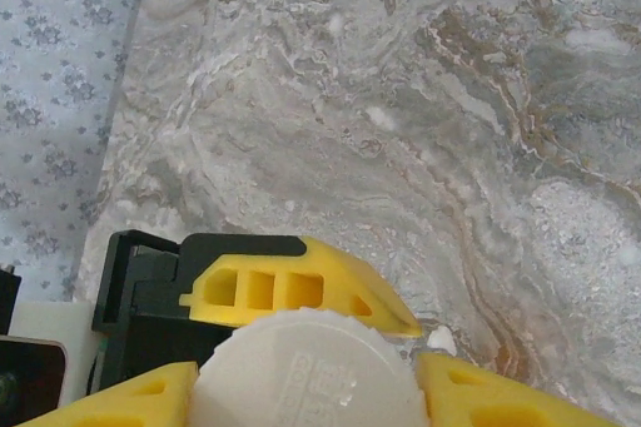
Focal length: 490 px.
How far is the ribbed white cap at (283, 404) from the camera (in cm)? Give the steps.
True size ≈ 3.6 cm
Opposite edges: (192, 404), (423, 404)
Size in pixels = 423 - 192 = 231 px
Depth = focal length * true size / size in pixels = 490 * 3.6 / 231 = 7.6 cm
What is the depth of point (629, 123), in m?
0.290
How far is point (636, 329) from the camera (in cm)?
27.1
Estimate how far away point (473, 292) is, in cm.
33.2
